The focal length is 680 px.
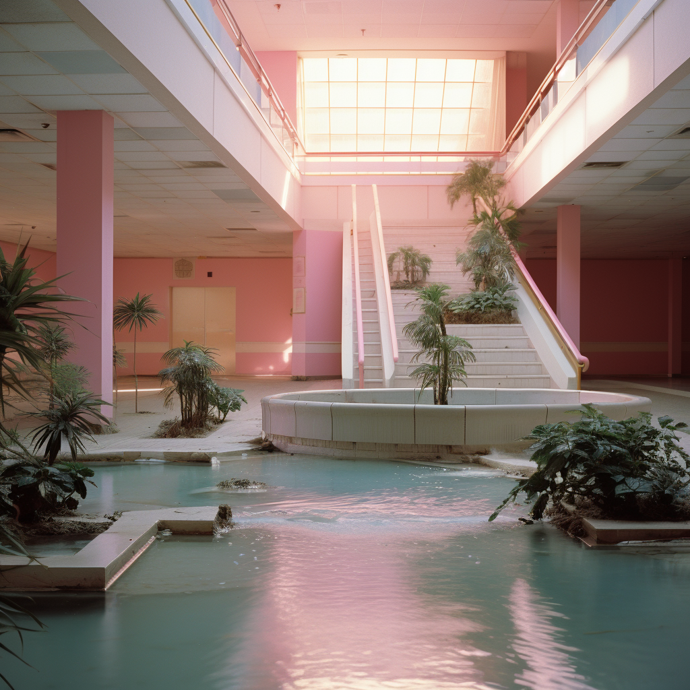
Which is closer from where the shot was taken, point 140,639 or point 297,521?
point 140,639

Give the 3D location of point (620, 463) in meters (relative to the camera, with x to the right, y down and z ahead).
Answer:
(1.66, 0.71, 4.11)

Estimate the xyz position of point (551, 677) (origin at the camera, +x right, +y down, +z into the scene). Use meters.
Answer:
(0.71, 1.15, 2.36)

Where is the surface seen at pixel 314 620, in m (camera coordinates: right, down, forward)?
(-0.13, 1.15, 2.84)

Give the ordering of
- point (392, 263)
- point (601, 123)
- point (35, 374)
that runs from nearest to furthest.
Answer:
point (35, 374), point (601, 123), point (392, 263)

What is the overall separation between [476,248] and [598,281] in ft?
31.1

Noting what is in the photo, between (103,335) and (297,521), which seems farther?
(103,335)

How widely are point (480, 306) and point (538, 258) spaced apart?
920cm

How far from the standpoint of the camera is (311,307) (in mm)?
16797

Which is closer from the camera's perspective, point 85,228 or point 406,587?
point 406,587

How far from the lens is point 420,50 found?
727 inches

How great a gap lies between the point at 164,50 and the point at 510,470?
5322 millimetres

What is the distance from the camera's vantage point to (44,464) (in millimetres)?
4203

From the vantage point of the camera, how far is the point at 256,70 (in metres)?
11.3

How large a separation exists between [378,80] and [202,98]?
47.1ft

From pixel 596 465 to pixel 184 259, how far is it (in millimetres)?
18411

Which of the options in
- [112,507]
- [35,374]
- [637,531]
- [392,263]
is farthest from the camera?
[392,263]

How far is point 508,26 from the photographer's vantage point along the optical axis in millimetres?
16891

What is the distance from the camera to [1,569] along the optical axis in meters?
3.05

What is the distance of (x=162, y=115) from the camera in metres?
7.89

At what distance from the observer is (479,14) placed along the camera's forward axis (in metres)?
16.2

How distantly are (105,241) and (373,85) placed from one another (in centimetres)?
1549

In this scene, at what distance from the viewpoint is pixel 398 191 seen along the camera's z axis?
17266 millimetres
